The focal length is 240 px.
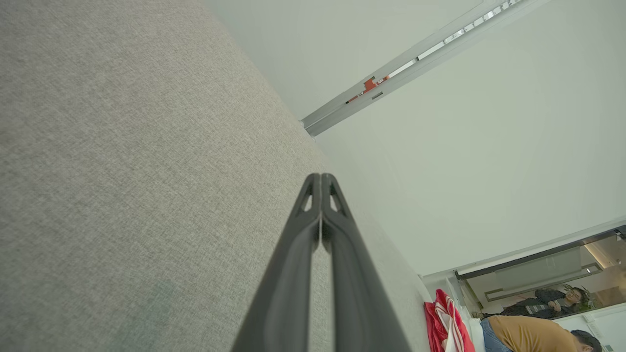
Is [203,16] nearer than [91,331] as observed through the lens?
No

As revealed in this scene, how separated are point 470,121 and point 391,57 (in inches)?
12.83

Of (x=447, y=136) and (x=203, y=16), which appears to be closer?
(x=203, y=16)

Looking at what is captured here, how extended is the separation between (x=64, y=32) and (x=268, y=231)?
22.8 centimetres

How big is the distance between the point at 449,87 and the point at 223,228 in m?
0.74

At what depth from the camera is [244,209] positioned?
228 mm

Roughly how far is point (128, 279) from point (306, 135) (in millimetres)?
335

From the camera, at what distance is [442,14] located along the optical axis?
0.59m

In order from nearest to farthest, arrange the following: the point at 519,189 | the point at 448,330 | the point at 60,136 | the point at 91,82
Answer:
the point at 60,136, the point at 91,82, the point at 448,330, the point at 519,189

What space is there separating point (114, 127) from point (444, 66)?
754 mm

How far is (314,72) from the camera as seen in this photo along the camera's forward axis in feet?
2.32

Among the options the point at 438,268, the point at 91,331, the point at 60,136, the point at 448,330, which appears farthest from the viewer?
the point at 438,268

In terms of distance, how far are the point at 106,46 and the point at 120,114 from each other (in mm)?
66

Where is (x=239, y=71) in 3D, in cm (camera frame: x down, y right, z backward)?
(-13.9, -10.7, -34.0)

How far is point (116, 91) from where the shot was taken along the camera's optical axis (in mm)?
177

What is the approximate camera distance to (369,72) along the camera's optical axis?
0.69 m

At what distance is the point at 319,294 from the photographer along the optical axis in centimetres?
25.7

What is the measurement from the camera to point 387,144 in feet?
2.67

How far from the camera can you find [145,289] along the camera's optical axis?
0.14 meters

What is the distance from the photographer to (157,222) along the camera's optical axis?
0.532 ft

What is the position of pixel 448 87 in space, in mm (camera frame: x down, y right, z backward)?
(-236, 393, -690)

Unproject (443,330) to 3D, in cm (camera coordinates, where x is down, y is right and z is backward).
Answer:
(34.9, 27.7, -49.6)

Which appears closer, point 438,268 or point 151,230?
point 151,230
